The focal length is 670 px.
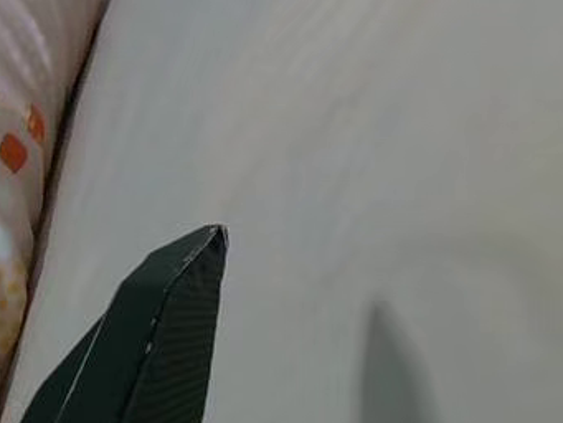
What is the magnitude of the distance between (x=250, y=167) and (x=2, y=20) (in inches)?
16.09

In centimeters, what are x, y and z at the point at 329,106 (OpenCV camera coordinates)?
(1.7, -3.7, 23.7)

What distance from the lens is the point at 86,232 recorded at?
45.6cm

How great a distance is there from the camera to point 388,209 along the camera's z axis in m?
0.18

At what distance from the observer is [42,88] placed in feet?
1.89

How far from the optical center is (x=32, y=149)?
542 millimetres

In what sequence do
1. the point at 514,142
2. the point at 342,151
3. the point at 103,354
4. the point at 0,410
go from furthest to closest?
the point at 0,410 → the point at 342,151 → the point at 514,142 → the point at 103,354

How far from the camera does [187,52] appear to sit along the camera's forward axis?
412 millimetres

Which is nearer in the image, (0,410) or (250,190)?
(250,190)

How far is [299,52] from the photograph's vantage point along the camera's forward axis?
276mm

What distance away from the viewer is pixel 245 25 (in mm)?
339

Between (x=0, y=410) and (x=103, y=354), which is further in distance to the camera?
(x=0, y=410)

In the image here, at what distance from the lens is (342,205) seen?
0.666 feet

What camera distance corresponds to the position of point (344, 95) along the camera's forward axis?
0.23 metres

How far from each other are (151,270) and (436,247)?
87 millimetres

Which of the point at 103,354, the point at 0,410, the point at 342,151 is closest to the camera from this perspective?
the point at 103,354

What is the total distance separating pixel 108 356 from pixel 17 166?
476mm

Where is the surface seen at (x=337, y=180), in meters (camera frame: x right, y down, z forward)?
(0.018, -0.010, 0.212)

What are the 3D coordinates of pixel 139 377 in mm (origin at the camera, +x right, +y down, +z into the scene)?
(-15, 18, 77)

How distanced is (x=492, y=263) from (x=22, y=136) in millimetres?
467

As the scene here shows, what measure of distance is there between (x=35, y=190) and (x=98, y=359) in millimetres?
482

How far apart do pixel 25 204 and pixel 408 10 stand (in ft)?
1.24
